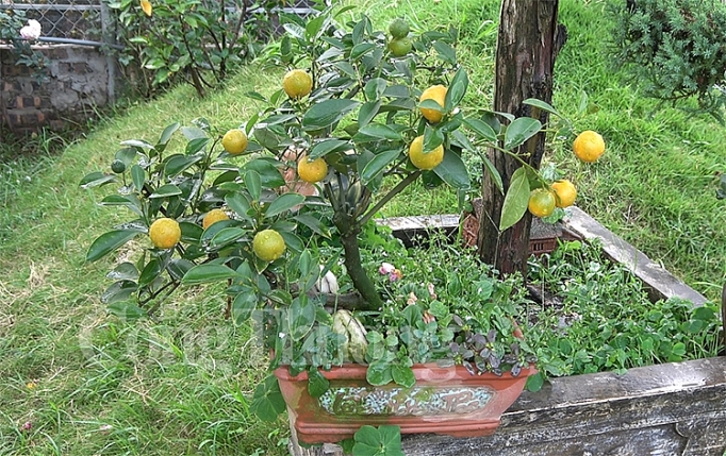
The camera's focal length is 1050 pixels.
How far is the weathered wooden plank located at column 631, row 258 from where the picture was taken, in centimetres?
231.0 centimetres.
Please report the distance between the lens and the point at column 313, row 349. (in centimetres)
158.9 centimetres.
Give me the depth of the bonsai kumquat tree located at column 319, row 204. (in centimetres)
163.6 centimetres.
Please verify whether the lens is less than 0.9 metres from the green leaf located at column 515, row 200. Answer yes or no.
No.
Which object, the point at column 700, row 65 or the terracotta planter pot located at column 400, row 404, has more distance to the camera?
The point at column 700, row 65.
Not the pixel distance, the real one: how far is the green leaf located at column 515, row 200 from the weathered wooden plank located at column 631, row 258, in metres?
0.883 metres.
